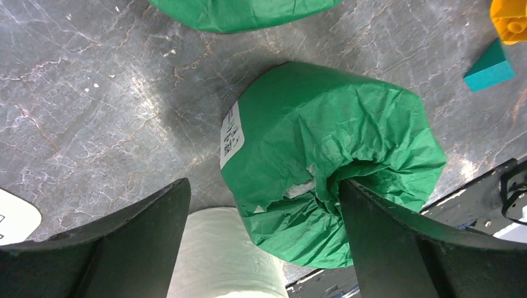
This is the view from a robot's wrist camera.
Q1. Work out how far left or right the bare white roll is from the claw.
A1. Looks like 2.8 centimeters left.

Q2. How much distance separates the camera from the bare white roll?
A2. Looks like 18.9 centimeters.

